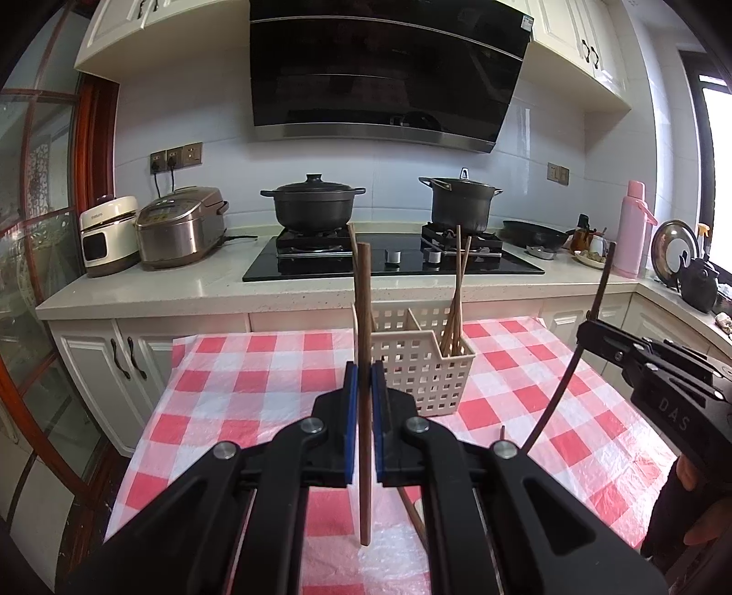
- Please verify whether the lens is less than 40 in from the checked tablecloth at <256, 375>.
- Yes
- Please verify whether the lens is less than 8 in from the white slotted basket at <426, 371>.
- No
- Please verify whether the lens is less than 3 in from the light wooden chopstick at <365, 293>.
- No
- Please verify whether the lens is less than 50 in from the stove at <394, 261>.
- Yes
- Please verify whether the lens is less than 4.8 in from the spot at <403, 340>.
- No
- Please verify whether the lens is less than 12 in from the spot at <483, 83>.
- No
